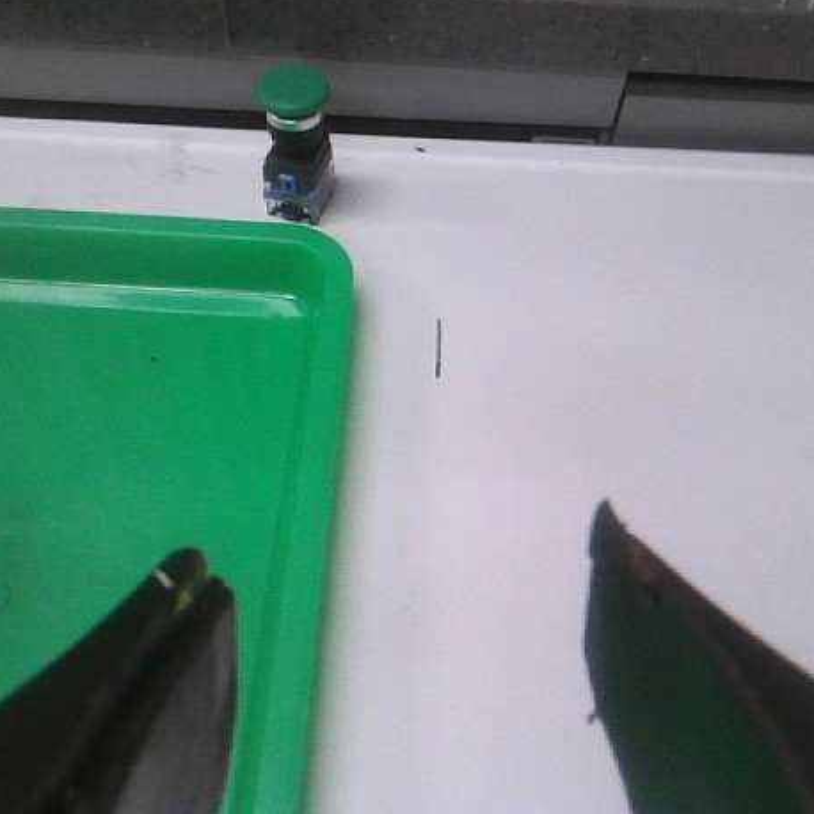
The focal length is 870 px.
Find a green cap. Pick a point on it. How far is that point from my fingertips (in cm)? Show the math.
Where the fingertips would meet: at (409, 606), depth ≈ 11.7 cm
Green cap: at (292, 93), depth ≈ 43.7 cm
Forward = object depth - fingertip depth = 43.7 - 11.7 = 32.0 cm
Right of the fingertips ≈ -5.0 cm
Down from the fingertips ≈ -16.8 cm
Straight-line distance = sqrt(forward^2 + right^2 + down^2) = sqrt(32.0^2 + (-5.0)^2 + (-16.8)^2) = 36.5 cm
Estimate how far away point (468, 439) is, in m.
0.398
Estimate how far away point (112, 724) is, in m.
0.074
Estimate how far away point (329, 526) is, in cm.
34.0
